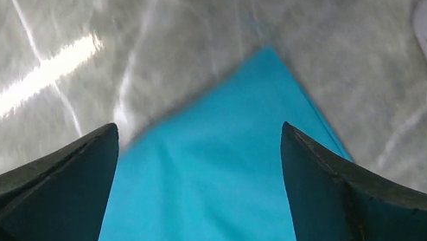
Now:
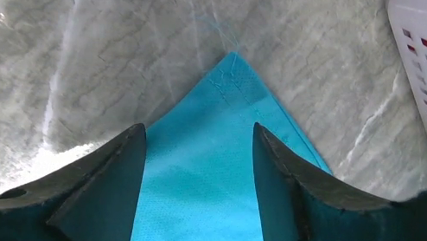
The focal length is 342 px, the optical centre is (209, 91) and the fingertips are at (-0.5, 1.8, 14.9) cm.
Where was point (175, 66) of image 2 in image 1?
[221, 54]
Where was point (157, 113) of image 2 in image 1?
[203, 90]
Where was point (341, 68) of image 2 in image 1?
[370, 74]
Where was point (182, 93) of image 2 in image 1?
[224, 76]
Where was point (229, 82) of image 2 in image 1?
[262, 72]
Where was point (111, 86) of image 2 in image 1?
[171, 64]
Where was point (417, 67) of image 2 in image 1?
out of view
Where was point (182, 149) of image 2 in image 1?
[220, 124]
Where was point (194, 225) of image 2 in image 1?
[228, 197]
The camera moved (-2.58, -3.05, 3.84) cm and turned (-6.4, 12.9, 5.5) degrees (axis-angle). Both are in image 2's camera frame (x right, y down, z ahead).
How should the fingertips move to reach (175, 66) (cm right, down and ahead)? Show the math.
Same point in image 1: (221, 54)
Lens distortion: small
Corrected for the turn = (221, 54) rotated by (6.4, -12.9, -5.5) degrees = (137, 16)
Parallax in y = 16 - 66 = -50 px
Pixels from centre = 16 - 91 = -75 px
Depth = (focal length × move down - pixels from centre × move ahead) / parallax = (342 × (-3.05) - (-75) × 3.84) / (-50) = (-1043.1 - (-288)) / (-50) = -755.1 / (-50) = 15.1 cm
Right of the camera = (x - centre x) × depth / focal length = (175 - 209) × 15.1 / 342 = -1.5 cm
Down from the camera = (y - centre y) × depth / focal length = (66 - 91) × 15.1 / 342 = -1.1 cm
From the fingertips = (right, down, depth) - fingertips = (-1.5, -1.1, 15.1) - (-0.5, 1.8, 14.9) = (-1.0, -2.9, 0.2) cm
Between the fingers? no
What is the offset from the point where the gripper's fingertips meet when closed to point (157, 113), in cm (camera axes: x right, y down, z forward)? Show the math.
Same point in image 1: (203, 90)
Lens distortion: small
Corrected for the turn = (203, 90) rotated by (6.4, -12.9, -5.5) degrees = (122, 55)
Parallax in y = 55 - 113 = -58 px
Pixels from centre = 55 - 91 = -36 px
Depth = (focal length × move down - pixels from centre × move ahead) / parallax = (342 × (-3.05) - (-36) × 3.84) / (-58) = (-1043.1 - (-138.24)) / (-58) = -904.86 / (-58) = 15.6 cm
Right of the camera = (x - centre x) × depth / focal length = (157 - 209) × 15.6 / 342 = -2.4 cm
Down from the camera = (y - centre y) × depth / focal length = (113 - 91) × 15.6 / 342 = 1.0 cm
From the fingertips = (right, down, depth) - fingertips = (-2.4, 1.0, 15.6) - (-0.5, 1.8, 14.9) = (-1.9, -0.8, 0.7) cm
Between the fingers? maybe
